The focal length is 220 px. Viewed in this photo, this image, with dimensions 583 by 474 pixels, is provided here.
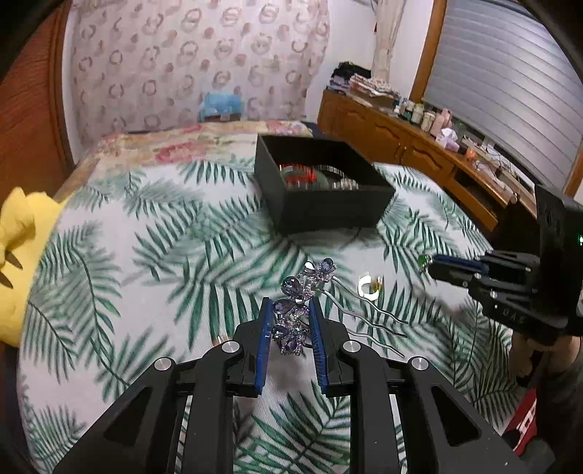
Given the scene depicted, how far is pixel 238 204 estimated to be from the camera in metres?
0.244

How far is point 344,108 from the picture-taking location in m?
1.658

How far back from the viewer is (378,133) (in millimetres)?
1403

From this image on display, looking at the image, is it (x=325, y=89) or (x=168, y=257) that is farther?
(x=325, y=89)

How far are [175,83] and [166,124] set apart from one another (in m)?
0.385

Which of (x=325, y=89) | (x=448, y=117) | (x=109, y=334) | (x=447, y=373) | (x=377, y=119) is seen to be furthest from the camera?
(x=325, y=89)

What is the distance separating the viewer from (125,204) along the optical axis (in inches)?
8.40

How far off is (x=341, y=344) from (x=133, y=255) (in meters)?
0.194

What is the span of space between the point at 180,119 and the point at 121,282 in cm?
200.0

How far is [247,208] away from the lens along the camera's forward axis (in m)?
0.241

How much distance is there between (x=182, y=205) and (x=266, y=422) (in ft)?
0.734

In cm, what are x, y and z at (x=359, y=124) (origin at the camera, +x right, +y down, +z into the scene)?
(54.9, -100.6, 155.8)

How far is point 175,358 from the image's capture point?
12.7 cm

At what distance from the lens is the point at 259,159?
0.257 m

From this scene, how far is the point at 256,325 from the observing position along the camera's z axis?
0.095m

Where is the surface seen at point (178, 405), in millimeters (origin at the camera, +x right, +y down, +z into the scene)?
(-40, 55, 57)

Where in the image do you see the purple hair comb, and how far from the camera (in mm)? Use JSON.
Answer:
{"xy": [299, 303], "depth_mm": 127}

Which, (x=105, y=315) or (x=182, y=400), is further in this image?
(x=105, y=315)
